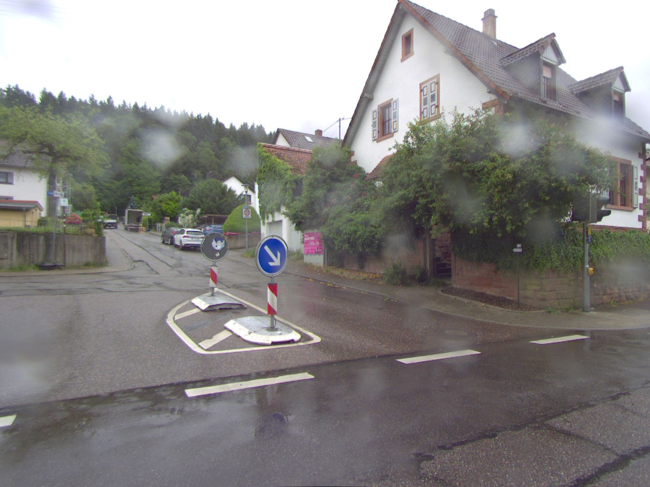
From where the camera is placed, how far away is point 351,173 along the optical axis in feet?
58.3

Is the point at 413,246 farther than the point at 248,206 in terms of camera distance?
No

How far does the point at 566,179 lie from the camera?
366 inches

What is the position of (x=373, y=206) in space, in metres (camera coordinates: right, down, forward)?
(1.53, -1.11, 12.62)

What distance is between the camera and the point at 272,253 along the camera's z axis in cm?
676

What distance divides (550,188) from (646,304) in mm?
4848

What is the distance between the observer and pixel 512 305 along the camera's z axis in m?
10.3

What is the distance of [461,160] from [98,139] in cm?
1990

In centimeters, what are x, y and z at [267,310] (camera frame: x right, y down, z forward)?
(-95, 107, 670)

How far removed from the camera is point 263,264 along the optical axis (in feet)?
21.8

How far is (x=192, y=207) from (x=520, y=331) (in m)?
44.5

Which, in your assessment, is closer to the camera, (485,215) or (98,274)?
(485,215)

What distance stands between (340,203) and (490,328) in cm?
863

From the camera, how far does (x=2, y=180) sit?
47538 millimetres

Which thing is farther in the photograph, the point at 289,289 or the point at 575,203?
the point at 575,203

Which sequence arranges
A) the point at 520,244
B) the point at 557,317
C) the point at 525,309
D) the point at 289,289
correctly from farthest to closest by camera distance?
the point at 520,244, the point at 525,309, the point at 557,317, the point at 289,289

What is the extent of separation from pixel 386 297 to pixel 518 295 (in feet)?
11.8

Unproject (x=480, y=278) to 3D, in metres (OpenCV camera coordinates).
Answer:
(4.67, 1.00, 11.95)

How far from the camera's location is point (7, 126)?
18.8m

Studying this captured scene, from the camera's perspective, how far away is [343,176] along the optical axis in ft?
60.9

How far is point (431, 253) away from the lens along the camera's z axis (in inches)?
550

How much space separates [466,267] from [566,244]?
2728mm

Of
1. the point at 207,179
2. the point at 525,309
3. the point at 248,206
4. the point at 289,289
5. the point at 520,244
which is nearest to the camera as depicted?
the point at 289,289
